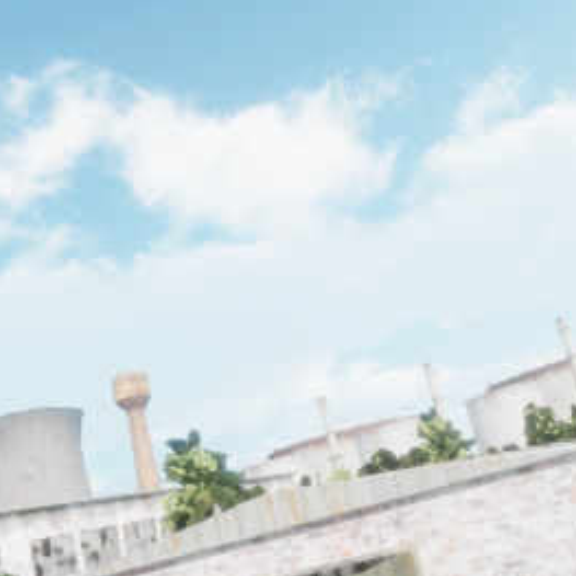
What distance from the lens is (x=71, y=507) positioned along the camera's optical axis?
152 feet

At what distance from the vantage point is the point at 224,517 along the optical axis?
15.3 meters

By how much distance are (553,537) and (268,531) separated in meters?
5.85

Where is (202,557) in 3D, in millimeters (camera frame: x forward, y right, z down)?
(15641, -1865, 6180)

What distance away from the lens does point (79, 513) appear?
154ft

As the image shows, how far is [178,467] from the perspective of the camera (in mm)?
30617

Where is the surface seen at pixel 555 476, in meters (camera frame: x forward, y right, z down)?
(12.44, 5.00, 3.57)

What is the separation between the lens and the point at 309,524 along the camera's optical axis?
14.6 metres

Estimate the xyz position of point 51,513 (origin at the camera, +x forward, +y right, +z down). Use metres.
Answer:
(44.92, -14.77, 14.62)

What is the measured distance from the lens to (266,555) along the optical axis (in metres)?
14.9

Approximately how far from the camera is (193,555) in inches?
621

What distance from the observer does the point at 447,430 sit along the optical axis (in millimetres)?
63459

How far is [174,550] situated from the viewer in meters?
15.7
